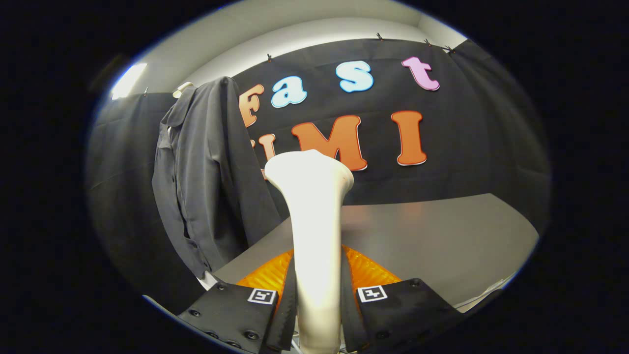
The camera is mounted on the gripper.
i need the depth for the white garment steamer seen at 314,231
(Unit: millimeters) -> 120
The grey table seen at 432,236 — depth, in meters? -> 0.198
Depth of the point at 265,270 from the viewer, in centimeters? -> 9.7
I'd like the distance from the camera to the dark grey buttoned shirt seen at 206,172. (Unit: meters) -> 0.212
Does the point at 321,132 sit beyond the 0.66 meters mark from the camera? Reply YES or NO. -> YES.
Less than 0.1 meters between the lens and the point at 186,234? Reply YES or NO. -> NO.
